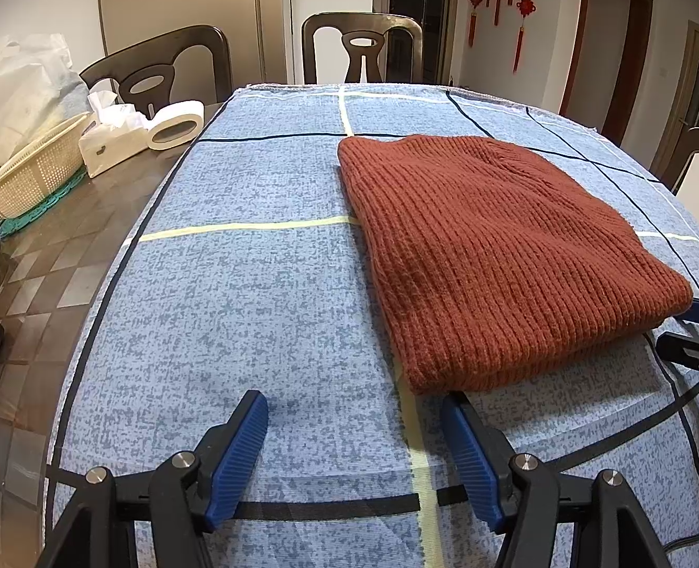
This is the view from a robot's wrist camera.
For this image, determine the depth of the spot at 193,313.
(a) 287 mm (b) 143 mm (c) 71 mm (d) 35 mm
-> b
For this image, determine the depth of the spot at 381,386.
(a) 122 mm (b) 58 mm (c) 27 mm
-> a
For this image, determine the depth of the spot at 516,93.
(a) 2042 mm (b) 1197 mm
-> a
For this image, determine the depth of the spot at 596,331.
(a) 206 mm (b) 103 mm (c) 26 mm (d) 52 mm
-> b
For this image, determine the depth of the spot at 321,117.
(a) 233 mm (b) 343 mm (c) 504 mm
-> b
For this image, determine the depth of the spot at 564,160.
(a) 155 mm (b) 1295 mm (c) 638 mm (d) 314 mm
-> d
